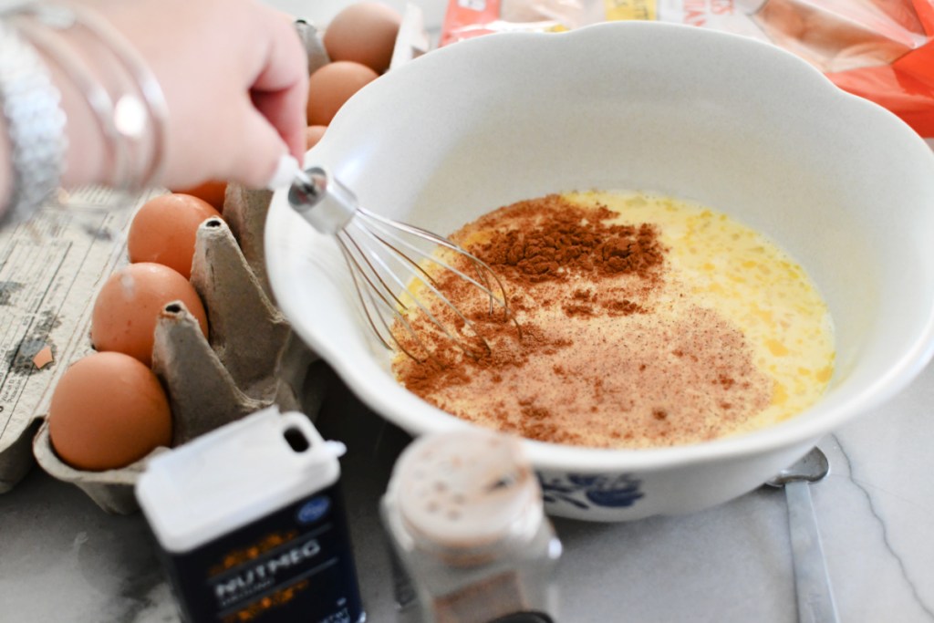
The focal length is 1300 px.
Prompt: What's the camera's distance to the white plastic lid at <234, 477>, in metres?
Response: 0.394 metres.

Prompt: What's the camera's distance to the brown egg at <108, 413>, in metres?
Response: 0.456 metres.

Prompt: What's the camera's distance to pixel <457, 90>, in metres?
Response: 0.562 metres.

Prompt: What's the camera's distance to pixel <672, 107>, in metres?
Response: 0.581 metres.

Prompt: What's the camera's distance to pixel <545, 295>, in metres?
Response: 0.557 metres.

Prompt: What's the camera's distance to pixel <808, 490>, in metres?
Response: 0.489 metres.

